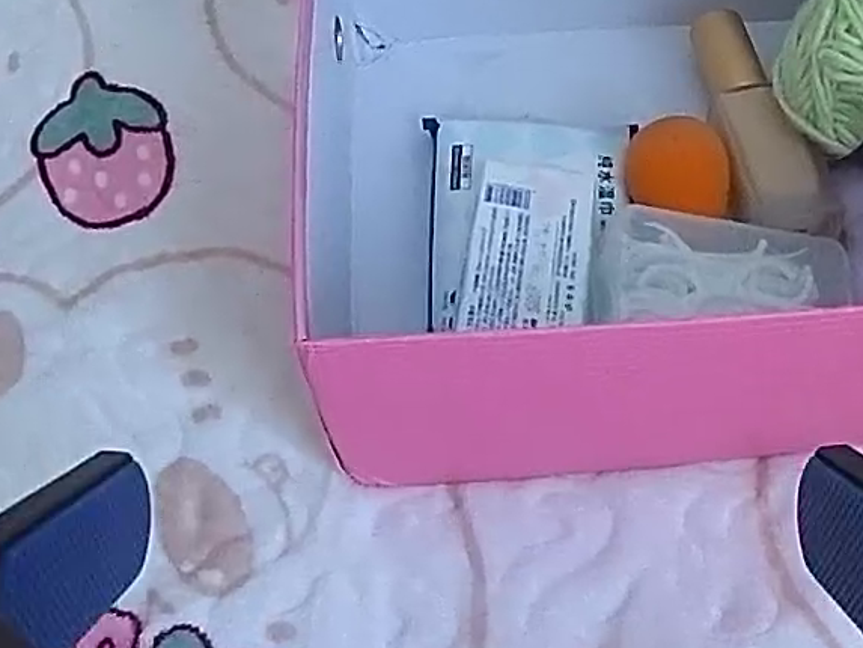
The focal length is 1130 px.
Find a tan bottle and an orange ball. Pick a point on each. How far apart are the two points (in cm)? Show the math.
Tan bottle: pixel (755, 118), depth ~ 41.0 cm
Orange ball: pixel (680, 163), depth ~ 40.5 cm
Gap across the image ~ 3.5 cm
Depth gap = 41.0 - 40.5 = 0.5 cm
Distance = sqrt(gap across the image**2 + depth gap**2) = sqrt(3.5**2 + 0.5**2) = 3.5 cm
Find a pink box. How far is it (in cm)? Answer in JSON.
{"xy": [755, 372], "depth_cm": 31.1}
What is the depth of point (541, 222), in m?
0.38
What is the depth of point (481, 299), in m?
0.36
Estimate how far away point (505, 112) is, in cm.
45.7
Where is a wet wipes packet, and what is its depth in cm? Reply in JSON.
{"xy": [514, 238], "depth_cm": 37.5}
